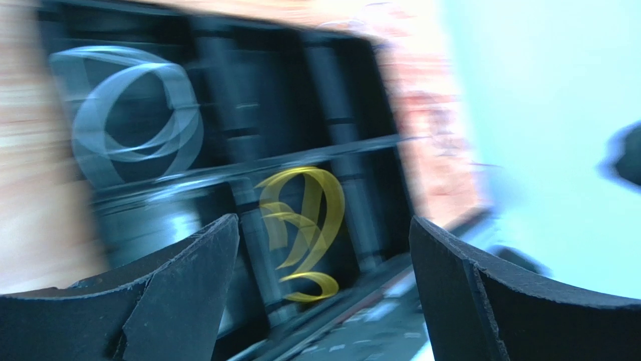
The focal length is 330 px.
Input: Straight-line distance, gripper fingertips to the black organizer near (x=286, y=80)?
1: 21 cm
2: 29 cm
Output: 2
